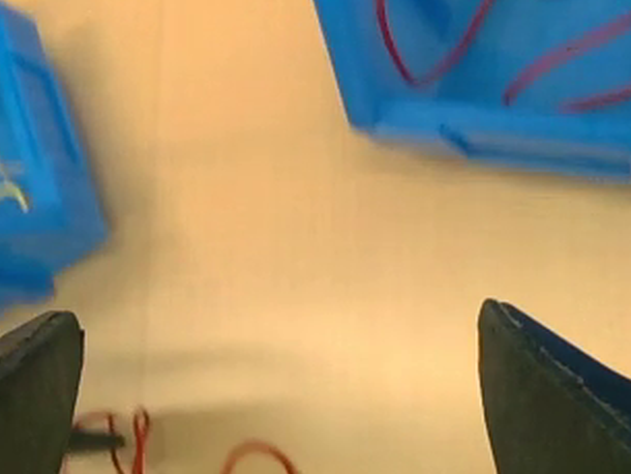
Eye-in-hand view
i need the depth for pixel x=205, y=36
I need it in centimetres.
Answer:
The camera is 44.2 centimetres from pixel x=205, y=36.
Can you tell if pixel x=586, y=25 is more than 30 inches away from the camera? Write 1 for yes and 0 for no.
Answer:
0
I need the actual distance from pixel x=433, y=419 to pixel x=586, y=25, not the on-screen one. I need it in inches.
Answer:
That's roughly 7.1 inches.
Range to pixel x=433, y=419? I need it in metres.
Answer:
Roughly 0.350 metres.
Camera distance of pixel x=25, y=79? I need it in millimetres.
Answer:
The depth is 436 millimetres.
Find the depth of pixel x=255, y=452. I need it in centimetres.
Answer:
Its depth is about 38.3 centimetres.
